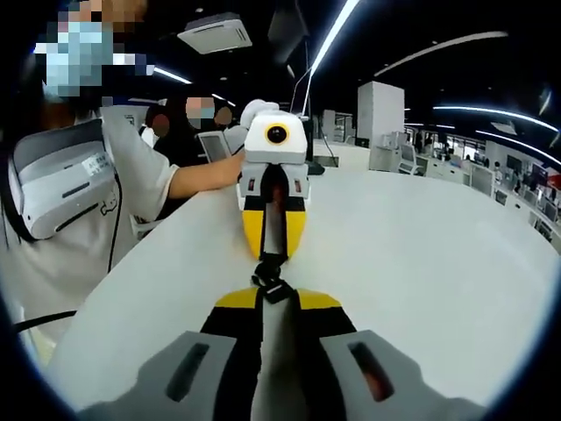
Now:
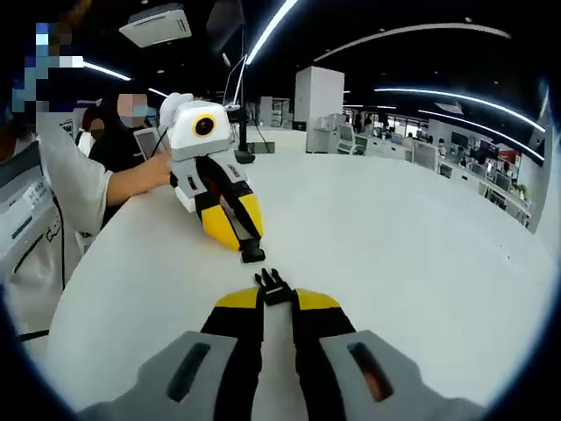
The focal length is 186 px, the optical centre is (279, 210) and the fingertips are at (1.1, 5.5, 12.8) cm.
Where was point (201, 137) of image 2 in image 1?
[273, 144]
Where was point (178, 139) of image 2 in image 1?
[250, 142]
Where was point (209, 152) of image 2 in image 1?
[283, 161]
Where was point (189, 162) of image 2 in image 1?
[260, 166]
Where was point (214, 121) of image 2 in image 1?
[287, 130]
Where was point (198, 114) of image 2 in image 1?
[271, 122]
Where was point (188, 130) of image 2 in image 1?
[261, 135]
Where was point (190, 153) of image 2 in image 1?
[261, 158]
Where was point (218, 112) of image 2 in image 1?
[292, 122]
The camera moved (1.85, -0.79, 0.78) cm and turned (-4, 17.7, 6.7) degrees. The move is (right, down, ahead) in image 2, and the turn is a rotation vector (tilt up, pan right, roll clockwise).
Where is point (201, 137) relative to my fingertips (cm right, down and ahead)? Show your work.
In image 1: (273, 144)
Lens distortion: too large to triangulate
Depth by eye ≈ 18.8 cm
Right of the camera ≈ -9.0 cm
Down from the camera ≈ -8.4 cm
Offset = (right, down, depth) - fingertips = (-9.0, -8.4, 18.8) - (1.1, 5.5, 12.8) = (-10.1, -13.9, 6.0) cm
Between the fingers? no
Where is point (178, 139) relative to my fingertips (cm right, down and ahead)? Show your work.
In image 1: (250, 142)
Lens distortion: too large to triangulate
Depth by eye ≈ 17.6 cm
Right of the camera ≈ -11.5 cm
Down from the camera ≈ -8.1 cm
Offset = (right, down, depth) - fingertips = (-11.5, -8.1, 17.6) - (1.1, 5.5, 12.8) = (-12.6, -13.6, 4.8) cm
Between the fingers? no
